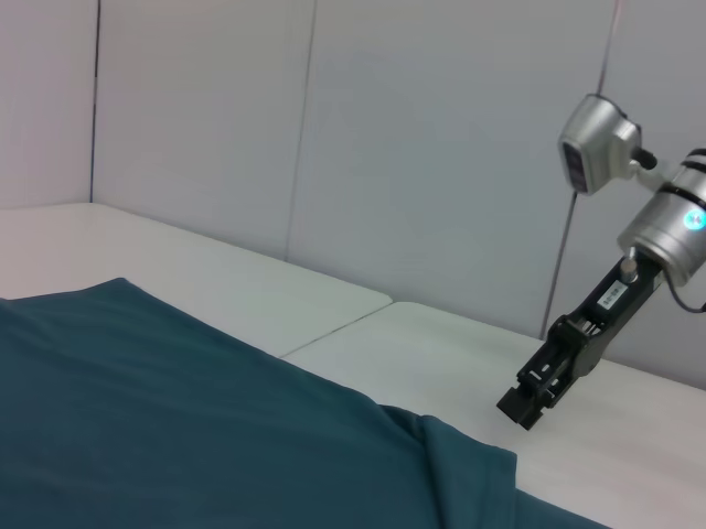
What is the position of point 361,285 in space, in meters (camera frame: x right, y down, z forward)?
(0.021, 0.024, 0.928)

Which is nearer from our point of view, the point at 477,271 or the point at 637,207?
the point at 637,207

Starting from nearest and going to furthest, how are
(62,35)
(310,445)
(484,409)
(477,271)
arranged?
(310,445)
(484,409)
(477,271)
(62,35)

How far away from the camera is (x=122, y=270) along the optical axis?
81.9cm

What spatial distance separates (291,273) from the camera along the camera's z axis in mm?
916

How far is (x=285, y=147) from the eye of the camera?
0.947 metres

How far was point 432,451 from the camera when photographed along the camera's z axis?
50.9cm

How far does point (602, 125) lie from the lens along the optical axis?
52.2cm

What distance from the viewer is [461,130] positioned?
0.828 metres

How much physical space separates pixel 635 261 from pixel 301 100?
546 millimetres

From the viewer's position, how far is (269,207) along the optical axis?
976mm

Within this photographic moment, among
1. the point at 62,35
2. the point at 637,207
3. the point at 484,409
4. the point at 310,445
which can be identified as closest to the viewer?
the point at 310,445

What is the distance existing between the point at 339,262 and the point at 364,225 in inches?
2.67

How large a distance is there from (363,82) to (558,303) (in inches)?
14.72

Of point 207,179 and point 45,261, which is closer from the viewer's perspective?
point 45,261

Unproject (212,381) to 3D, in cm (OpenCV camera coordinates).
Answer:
(-11.3, 9.6, 57.0)

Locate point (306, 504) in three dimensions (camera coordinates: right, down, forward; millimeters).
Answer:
(-25, 150, 429)

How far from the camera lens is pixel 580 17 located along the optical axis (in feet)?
2.449

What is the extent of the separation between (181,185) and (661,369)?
711mm

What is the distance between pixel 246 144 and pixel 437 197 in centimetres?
29.9

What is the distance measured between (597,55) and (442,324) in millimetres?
348

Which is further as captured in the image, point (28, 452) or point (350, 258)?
point (350, 258)

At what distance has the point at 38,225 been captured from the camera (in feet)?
3.101
